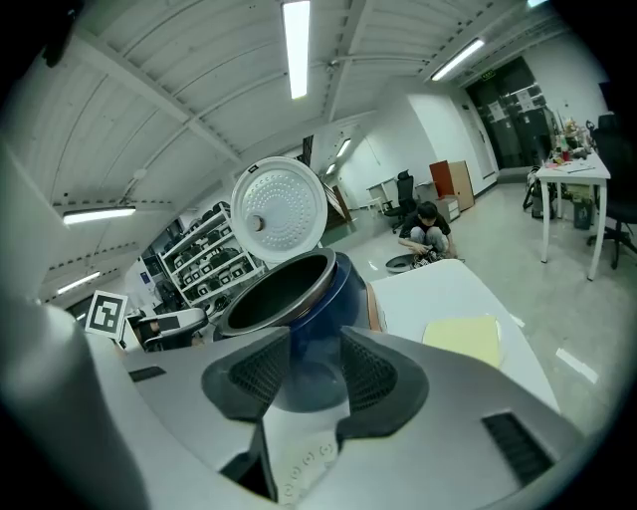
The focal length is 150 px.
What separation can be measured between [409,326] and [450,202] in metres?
2.73

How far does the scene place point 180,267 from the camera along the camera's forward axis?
2.67 metres

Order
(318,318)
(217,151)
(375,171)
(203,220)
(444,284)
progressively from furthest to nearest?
(375,171) > (203,220) > (217,151) > (444,284) > (318,318)

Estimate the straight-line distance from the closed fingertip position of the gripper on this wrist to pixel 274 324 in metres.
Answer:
0.07

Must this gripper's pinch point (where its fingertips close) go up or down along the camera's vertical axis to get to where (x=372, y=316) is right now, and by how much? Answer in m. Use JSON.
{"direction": "down", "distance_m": 0.037}

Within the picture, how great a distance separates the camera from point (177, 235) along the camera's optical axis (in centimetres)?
258.1

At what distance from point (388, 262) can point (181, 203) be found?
4.27 metres

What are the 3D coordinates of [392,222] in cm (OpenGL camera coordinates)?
(168.5, 64.8, -305.9)

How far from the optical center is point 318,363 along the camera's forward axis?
0.484 feet

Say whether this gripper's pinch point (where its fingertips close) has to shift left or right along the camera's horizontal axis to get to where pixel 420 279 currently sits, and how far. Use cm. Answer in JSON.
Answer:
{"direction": "right", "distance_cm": 32.5}

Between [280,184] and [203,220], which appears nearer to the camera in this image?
[280,184]

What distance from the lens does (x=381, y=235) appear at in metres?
3.01

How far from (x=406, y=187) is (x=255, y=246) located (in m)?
3.15

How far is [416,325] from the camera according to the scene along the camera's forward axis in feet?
0.90

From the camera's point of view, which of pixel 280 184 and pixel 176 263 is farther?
pixel 176 263

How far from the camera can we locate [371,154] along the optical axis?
11.865ft

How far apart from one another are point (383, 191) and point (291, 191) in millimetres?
4101

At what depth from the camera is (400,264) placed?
173.8 cm

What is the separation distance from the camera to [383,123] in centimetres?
257.8

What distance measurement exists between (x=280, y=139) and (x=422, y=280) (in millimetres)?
3389

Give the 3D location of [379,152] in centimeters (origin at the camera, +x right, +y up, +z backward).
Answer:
(164.0, 255.0, -328.4)

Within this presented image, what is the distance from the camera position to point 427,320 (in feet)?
0.89

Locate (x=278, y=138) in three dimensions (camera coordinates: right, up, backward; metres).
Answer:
(-0.763, 2.296, -2.582)

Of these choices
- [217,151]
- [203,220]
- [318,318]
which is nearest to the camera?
[318,318]

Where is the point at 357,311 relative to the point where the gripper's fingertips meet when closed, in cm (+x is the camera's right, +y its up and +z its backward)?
(6.0, -2.1, -7.1)

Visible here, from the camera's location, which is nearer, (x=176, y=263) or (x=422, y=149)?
(x=422, y=149)

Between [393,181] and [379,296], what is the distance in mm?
3688
